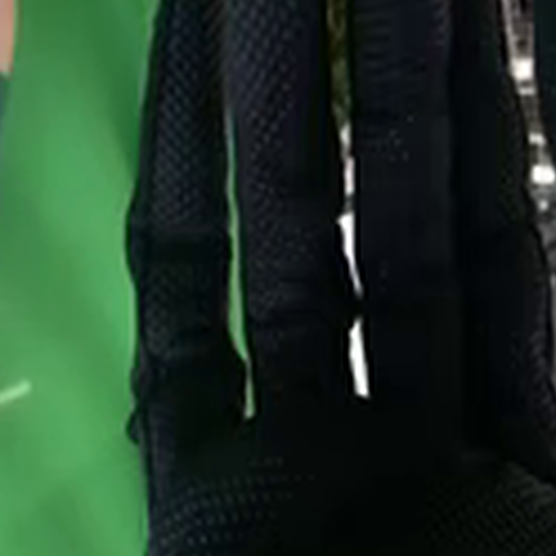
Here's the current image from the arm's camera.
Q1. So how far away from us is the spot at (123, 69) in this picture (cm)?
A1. Looks like 127.1 cm.

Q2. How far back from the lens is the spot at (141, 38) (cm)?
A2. Looks like 127.9 cm.

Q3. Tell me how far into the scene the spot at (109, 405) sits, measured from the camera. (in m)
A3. The depth is 1.365 m.

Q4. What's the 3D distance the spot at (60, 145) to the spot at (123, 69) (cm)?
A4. ~16.9 cm

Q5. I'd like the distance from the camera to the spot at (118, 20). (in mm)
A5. It's 1256 mm away.

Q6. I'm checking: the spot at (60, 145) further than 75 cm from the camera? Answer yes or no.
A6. yes

